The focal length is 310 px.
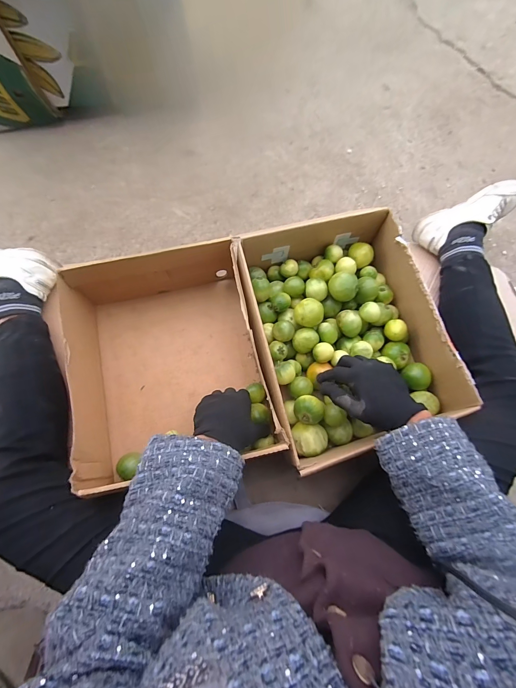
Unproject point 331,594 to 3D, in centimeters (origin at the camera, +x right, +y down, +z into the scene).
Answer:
(5.9, 20.0, 23.9)

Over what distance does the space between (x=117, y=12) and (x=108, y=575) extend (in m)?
1.110

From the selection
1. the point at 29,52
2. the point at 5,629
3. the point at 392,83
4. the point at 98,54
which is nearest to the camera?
the point at 5,629

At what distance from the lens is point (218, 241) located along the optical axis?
0.544 metres

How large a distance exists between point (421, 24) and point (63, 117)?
1172mm

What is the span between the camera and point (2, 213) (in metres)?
0.778

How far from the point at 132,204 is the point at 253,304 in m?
0.519

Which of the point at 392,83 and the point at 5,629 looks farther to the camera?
the point at 392,83

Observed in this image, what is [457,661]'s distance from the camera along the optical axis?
0.176 metres

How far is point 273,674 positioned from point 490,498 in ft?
0.891

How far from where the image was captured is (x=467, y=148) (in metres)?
0.868

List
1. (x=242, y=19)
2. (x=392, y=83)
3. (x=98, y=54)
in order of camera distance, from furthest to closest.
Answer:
1. (x=242, y=19)
2. (x=392, y=83)
3. (x=98, y=54)

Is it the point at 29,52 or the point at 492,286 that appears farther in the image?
the point at 29,52

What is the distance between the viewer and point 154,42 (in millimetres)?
822

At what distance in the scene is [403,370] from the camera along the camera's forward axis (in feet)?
1.666

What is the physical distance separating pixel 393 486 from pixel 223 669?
0.893 feet

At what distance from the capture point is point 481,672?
0.553ft

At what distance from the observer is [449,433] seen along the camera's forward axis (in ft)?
1.187

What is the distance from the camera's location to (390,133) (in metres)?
0.894

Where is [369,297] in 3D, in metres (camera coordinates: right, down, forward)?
(0.190, -0.078, 0.526)

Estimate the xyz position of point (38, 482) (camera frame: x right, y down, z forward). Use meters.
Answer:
(-0.286, 0.182, 0.406)

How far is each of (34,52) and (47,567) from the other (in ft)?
3.347

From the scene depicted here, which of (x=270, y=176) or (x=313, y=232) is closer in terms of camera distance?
(x=313, y=232)
